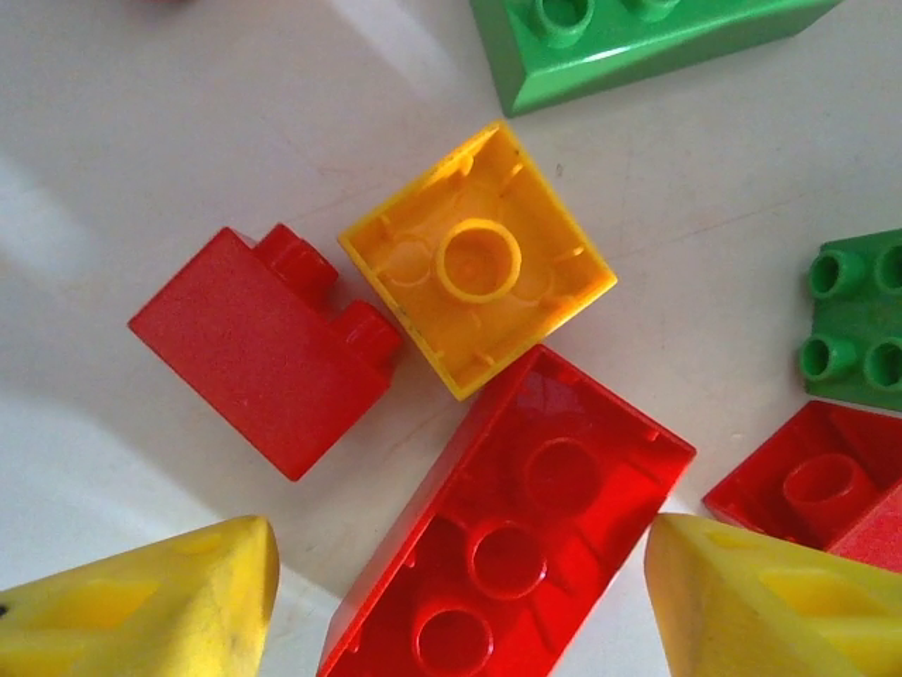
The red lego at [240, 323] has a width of 0.031 metres.
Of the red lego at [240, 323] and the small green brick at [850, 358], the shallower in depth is the red lego.
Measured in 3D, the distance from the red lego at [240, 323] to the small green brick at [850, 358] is 0.104 metres.
